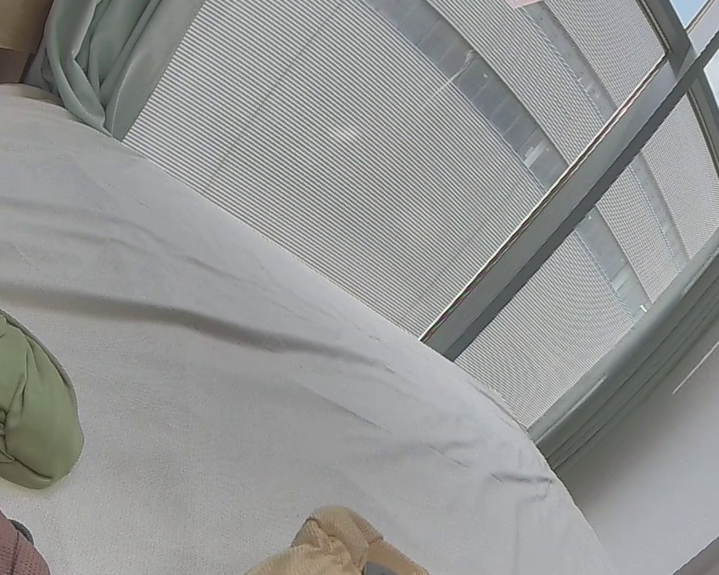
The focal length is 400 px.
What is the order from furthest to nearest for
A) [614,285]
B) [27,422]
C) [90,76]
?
1. [614,285]
2. [90,76]
3. [27,422]

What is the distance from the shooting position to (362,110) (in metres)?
1.203

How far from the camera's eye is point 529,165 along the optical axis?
1409 mm

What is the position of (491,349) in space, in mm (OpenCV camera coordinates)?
(531, 237, 1542)

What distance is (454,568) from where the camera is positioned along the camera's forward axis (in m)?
0.403

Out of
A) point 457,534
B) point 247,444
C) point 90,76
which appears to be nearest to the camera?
point 247,444

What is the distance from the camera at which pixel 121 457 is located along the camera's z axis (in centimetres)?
25.9

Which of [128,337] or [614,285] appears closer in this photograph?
[128,337]

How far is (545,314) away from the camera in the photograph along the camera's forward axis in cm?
154.4

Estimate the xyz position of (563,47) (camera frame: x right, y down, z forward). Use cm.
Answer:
(71.8, -87.5, 125.2)

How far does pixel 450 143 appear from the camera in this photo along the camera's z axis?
1.311 meters

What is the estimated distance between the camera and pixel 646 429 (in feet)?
5.442

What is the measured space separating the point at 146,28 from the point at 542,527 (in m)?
1.460

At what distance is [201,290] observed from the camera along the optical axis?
1.865 feet

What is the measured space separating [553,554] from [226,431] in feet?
2.285

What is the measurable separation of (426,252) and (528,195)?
18.00 inches

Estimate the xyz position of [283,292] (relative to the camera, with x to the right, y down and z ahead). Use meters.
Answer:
(-0.157, 0.009, 0.825)

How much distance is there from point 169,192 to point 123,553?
32.71 inches

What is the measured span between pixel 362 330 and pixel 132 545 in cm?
81.9

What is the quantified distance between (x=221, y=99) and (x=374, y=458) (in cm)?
105.9

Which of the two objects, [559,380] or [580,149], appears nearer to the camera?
[580,149]

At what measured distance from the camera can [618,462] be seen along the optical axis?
65.71 inches

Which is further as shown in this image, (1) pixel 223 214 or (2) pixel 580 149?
(2) pixel 580 149
